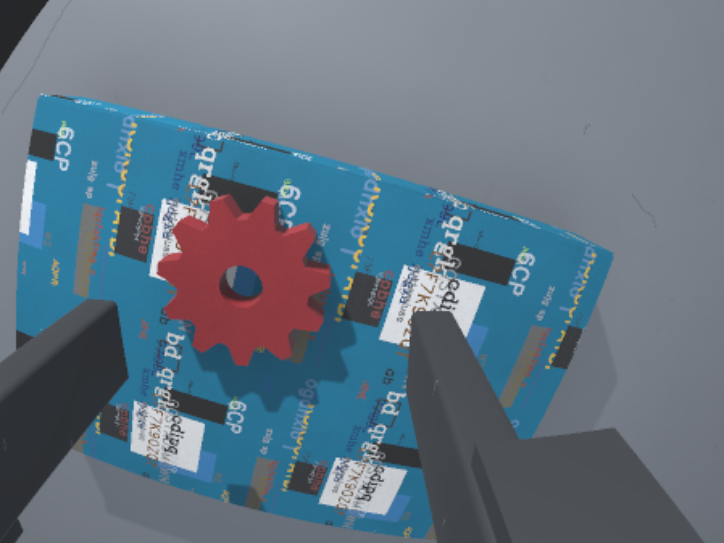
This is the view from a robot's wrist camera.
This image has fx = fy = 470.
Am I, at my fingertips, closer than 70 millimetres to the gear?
yes
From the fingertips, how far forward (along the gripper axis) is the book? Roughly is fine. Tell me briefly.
34 millimetres.
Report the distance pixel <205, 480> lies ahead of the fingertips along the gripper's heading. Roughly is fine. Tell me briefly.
Approx. 34 millimetres.
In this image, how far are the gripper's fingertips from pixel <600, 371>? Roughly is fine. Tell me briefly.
155 millimetres, roughly.
